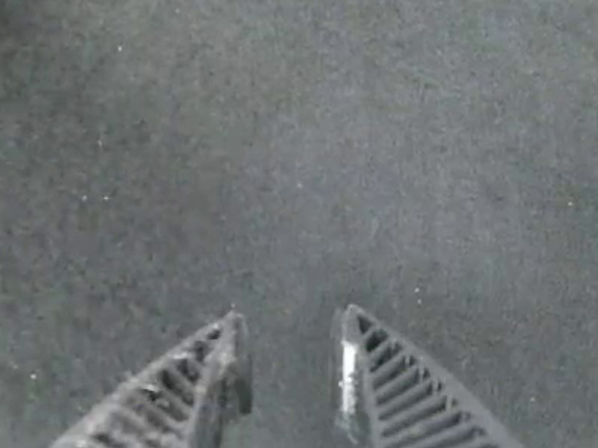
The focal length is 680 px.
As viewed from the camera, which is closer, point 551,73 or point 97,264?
point 97,264

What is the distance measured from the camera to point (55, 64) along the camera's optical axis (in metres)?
0.179

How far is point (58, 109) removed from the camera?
0.176 meters

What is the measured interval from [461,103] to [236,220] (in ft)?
0.243

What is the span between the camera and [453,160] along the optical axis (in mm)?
192

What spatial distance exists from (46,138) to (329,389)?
95 mm

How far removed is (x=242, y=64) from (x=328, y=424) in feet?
0.322

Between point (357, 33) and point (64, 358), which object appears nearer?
point (64, 358)

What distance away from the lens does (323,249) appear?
179 millimetres

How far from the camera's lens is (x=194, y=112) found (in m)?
0.183

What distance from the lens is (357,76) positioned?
19.4 cm

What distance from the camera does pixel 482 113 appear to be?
0.197m

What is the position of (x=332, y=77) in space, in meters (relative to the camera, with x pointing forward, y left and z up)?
(0.192, -0.009, 0.041)

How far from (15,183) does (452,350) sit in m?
0.118

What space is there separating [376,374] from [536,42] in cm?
13.3

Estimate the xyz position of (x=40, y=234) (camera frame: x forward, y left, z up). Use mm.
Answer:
(167, 63, -3)

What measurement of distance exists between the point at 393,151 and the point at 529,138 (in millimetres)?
41

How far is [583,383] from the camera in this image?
0.181 metres

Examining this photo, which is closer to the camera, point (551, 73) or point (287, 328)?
point (287, 328)

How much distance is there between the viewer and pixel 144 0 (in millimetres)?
189

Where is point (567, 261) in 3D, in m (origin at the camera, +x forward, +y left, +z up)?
(0.190, -0.074, -0.010)
